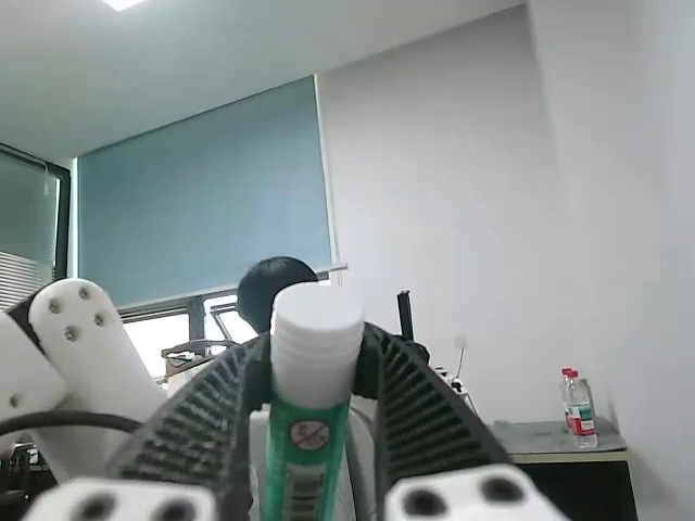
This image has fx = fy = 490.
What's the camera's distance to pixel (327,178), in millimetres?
Maybe 2070mm.
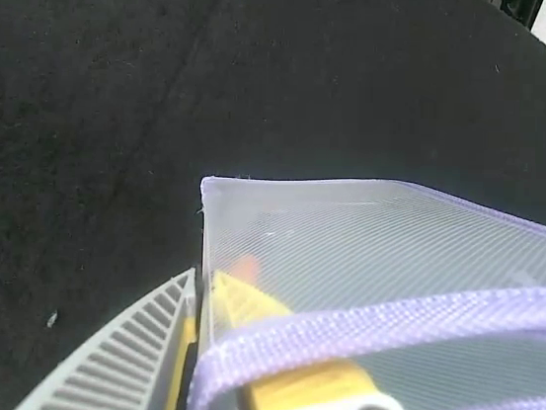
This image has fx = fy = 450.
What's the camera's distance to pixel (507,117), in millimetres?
Maybe 323mm.
